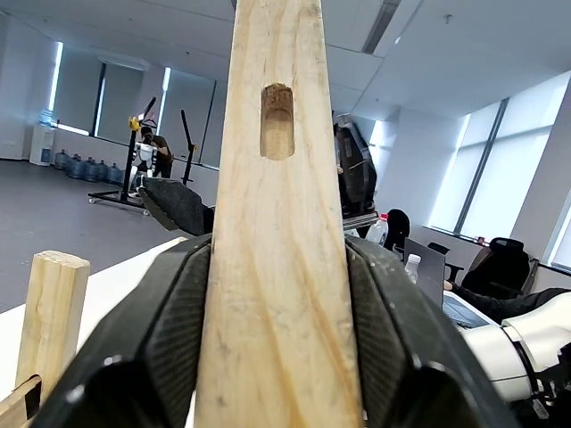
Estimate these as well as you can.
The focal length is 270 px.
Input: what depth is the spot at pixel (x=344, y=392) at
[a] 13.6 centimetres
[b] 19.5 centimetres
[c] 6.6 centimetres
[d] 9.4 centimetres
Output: c
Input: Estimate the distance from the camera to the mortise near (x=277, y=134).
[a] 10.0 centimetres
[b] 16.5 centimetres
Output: a
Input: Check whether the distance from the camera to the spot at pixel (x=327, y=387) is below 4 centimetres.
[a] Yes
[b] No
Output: b
